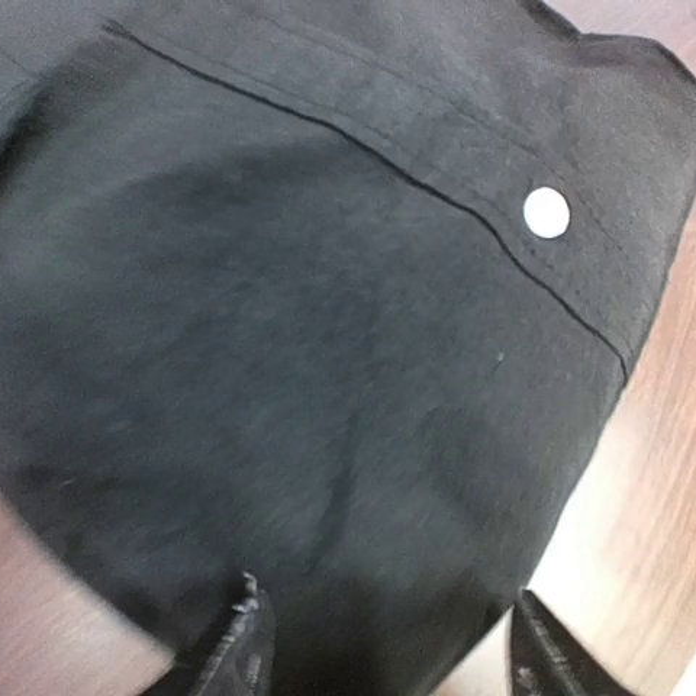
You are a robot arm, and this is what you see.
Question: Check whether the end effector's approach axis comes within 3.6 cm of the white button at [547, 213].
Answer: No

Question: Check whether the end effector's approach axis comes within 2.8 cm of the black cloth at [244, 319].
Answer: No

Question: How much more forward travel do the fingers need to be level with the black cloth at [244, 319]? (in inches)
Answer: ~2.1 in

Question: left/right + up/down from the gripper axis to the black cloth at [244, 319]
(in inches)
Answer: 1.5 in to the left, 1.8 in up

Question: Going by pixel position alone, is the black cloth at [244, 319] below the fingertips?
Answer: No

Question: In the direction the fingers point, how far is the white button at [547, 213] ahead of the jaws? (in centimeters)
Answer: ~9.3 cm

